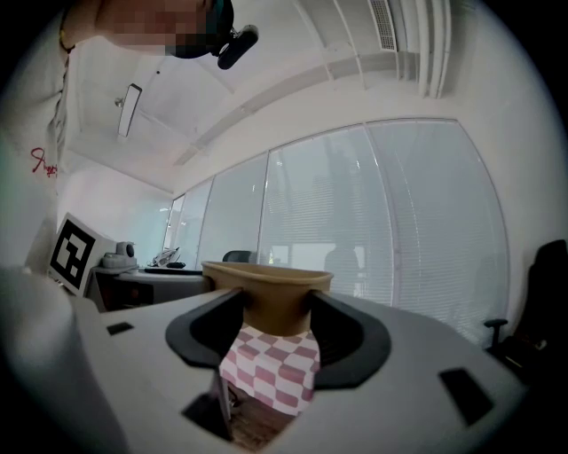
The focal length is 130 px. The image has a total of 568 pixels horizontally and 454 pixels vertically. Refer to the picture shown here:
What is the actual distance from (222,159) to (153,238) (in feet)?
8.31

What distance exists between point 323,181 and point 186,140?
3096 millimetres

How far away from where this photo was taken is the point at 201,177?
2278 millimetres

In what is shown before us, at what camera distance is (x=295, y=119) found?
4.756 ft

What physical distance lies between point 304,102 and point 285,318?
2.26 metres

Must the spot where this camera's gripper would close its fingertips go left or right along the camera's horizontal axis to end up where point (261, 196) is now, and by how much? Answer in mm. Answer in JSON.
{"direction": "left", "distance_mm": 179}

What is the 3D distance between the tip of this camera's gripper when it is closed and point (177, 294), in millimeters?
99

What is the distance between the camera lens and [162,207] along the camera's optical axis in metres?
2.77

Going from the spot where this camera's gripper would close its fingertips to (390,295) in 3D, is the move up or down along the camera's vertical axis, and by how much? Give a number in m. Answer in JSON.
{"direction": "down", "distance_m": 0.400}

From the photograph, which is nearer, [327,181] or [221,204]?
[327,181]

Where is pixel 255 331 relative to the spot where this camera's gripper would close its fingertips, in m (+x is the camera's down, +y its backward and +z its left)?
(0.476, -0.453, 0.111)

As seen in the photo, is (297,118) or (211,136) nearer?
(297,118)

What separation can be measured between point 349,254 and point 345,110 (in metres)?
1.53

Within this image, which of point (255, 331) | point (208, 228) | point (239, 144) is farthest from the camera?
point (239, 144)

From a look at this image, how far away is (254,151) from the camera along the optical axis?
1.65m

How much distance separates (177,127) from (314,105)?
8.533 feet

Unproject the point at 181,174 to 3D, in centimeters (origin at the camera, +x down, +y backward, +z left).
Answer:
(-138.8, -304.5, 264.4)

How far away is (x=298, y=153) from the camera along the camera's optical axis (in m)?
1.30

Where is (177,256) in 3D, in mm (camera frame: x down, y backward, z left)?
(476, -1713, 1518)

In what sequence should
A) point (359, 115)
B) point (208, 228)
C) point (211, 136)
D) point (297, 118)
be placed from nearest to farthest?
point (359, 115)
point (297, 118)
point (208, 228)
point (211, 136)

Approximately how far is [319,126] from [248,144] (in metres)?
1.03

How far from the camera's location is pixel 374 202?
0.85 metres

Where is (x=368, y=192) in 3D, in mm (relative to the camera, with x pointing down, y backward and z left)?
(-243, -882, -676)

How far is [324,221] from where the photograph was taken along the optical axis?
3.321ft

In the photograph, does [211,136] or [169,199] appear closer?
[211,136]

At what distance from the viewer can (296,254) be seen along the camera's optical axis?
3.474 feet

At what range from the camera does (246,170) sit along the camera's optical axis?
164.0cm
